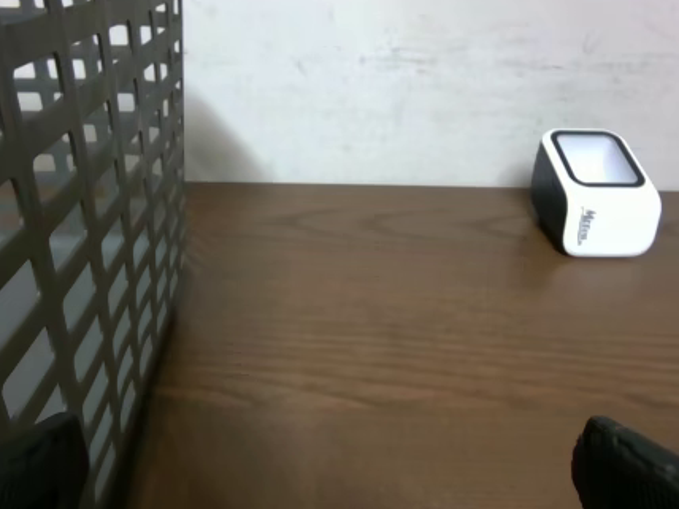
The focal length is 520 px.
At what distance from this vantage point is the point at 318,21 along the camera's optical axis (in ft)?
1.770

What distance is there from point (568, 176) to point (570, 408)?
240 mm

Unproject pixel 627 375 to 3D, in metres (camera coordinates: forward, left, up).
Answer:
(0.349, -0.194, -0.082)

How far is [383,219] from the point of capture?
533mm

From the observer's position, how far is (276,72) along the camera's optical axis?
0.566m

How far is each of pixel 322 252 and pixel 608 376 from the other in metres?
0.247

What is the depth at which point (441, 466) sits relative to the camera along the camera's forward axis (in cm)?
28.3

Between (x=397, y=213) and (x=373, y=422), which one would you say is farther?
(x=397, y=213)

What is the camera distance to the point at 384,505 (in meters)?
0.262

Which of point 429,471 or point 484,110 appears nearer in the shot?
point 429,471

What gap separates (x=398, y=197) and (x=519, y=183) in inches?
6.50

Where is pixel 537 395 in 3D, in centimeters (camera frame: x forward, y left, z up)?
(33.0, -12.6, -9.0)

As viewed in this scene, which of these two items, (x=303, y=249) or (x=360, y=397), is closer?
(x=360, y=397)

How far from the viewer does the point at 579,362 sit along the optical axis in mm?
360

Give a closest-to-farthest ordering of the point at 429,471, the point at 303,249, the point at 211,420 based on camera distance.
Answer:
1. the point at 429,471
2. the point at 211,420
3. the point at 303,249

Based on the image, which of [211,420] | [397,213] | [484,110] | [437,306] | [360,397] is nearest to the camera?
[211,420]

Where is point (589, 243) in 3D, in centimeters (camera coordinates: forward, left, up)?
(48.1, -23.1, 1.0)

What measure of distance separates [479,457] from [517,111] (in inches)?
16.90

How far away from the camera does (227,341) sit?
0.363 m

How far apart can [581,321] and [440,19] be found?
338mm

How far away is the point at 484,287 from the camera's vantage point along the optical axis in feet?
1.420

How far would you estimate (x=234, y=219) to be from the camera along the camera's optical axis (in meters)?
0.522

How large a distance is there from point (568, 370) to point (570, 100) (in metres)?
0.360
